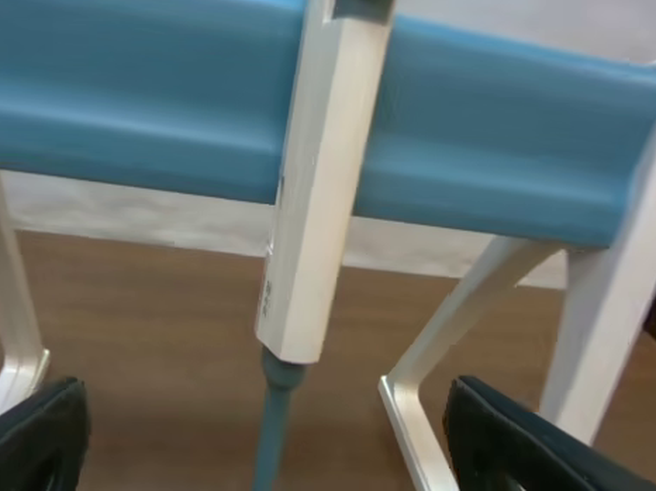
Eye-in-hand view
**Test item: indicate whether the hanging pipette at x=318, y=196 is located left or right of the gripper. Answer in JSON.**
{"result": "right"}

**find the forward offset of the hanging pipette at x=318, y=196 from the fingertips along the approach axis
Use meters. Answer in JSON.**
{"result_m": 0.054}

